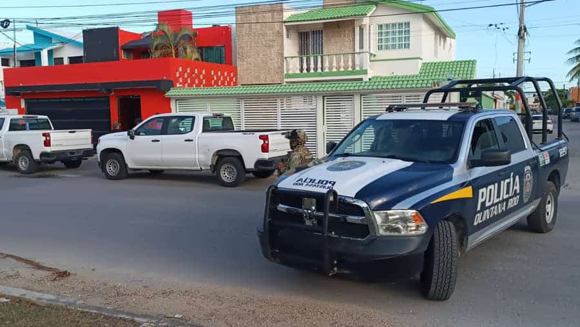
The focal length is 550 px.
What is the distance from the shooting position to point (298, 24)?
25.9 meters

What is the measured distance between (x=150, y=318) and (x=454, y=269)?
273 centimetres

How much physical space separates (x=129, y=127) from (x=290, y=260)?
21083 mm

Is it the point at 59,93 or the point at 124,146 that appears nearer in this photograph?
the point at 124,146

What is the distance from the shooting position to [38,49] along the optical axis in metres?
35.0

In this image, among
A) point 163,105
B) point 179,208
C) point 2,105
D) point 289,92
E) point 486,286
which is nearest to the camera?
point 486,286

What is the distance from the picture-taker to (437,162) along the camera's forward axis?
5.48m

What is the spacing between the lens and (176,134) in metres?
13.7

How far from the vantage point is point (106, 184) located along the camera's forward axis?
13820 mm

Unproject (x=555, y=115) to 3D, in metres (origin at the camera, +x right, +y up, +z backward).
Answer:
(33.13, 5.96, -68.75)

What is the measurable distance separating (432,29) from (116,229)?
873 inches

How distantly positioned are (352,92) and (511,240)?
1056cm

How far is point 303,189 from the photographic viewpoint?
4875mm

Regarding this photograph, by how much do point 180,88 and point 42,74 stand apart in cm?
721

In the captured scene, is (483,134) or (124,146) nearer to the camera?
(483,134)

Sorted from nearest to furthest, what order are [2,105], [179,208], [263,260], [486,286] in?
[486,286] → [263,260] → [179,208] → [2,105]

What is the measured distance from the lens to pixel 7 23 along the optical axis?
100 ft

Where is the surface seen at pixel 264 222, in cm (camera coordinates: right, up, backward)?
(-24, -54, -511)

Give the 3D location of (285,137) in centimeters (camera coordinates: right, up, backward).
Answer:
(-12, 64, -1329)

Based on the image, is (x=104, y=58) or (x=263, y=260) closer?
(x=263, y=260)

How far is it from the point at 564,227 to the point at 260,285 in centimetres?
494

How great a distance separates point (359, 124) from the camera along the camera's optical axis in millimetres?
6801

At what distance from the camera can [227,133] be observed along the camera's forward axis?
13.1m
